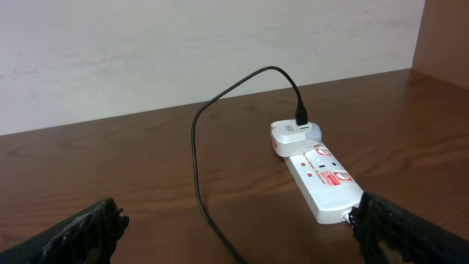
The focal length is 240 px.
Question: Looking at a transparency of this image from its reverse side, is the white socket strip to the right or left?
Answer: left

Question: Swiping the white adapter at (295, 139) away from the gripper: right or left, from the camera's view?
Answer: right

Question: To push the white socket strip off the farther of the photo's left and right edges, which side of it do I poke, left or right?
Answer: right

